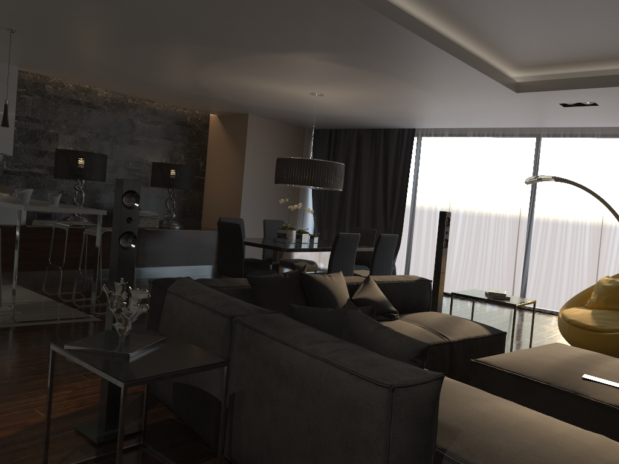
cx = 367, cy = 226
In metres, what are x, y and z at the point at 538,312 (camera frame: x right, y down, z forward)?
(2.40, 1.20, 7.46)

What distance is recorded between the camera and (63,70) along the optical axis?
6135 mm

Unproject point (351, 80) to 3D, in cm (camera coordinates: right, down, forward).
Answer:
(-16, -147, 534)

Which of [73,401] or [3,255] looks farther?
[3,255]

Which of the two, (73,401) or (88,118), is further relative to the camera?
(88,118)

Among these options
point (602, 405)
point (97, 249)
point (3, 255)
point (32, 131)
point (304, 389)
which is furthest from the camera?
point (32, 131)

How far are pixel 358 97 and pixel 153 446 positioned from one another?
14.8 feet

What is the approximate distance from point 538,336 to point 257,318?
423 cm

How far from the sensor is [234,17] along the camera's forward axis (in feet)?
12.4

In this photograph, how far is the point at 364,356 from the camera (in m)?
1.94

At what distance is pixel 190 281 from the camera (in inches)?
125

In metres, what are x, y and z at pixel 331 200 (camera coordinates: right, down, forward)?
(-0.63, -0.45, 9.17)

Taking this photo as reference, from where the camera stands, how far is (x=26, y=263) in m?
6.10

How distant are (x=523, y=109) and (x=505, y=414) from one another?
4.47m

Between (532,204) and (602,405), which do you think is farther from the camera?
(532,204)

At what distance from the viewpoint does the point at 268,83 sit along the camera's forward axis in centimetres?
585

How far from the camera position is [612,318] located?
484 centimetres

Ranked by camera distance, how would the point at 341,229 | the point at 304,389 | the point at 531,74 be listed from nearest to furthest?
the point at 304,389
the point at 531,74
the point at 341,229

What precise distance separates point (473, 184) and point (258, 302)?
17.4 feet

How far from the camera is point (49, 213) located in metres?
6.58

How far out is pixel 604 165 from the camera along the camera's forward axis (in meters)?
7.02

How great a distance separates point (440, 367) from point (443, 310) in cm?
340

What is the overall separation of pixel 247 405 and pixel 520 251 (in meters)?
6.04
